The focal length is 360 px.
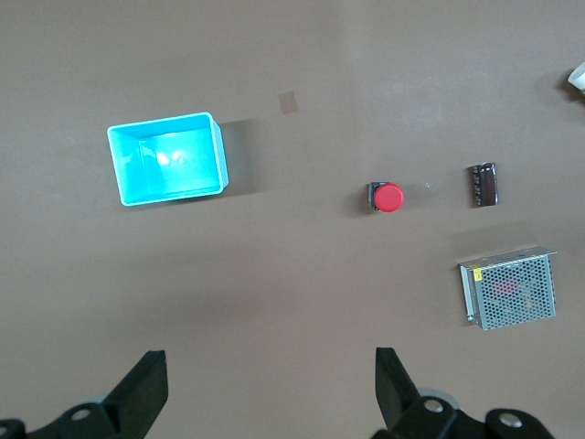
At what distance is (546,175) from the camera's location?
530mm

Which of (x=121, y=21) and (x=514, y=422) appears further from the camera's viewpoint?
(x=121, y=21)

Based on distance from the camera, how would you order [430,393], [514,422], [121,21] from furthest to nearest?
[430,393]
[121,21]
[514,422]

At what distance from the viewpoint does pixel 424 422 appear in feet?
0.317

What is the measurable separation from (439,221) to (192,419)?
52.9cm

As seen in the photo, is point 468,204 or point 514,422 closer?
point 514,422

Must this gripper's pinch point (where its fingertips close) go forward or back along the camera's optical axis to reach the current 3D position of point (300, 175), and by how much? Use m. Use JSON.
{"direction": "forward", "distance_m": 0.378}

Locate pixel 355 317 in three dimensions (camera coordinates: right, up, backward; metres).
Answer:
(0.096, -0.152, -0.572)

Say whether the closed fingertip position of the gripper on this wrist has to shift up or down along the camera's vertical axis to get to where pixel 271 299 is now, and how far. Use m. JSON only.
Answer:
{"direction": "down", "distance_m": 0.060}

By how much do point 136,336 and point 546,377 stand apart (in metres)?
0.680

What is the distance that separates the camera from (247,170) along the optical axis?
1.783ft

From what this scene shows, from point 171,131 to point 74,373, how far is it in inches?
17.59

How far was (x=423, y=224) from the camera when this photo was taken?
54.7 cm

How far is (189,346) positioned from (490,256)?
0.506m

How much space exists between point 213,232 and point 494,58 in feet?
1.609

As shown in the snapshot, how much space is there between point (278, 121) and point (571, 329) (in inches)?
22.47

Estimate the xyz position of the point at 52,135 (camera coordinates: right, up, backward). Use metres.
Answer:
(-0.376, 0.136, -0.544)

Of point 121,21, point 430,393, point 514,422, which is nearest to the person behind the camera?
point 514,422

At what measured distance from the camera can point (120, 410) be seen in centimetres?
11.3

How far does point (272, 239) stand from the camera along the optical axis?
55.7 centimetres

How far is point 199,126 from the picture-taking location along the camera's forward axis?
51.9 cm

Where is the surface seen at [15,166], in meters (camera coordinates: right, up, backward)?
(-0.440, 0.089, -0.552)

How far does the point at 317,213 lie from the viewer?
54.9cm

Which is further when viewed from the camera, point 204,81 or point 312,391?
point 312,391

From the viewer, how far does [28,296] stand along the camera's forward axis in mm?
583

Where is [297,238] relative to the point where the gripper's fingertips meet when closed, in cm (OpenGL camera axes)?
(1.4, 3.9, -39.2)

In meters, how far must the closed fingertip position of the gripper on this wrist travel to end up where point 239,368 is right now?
0.470
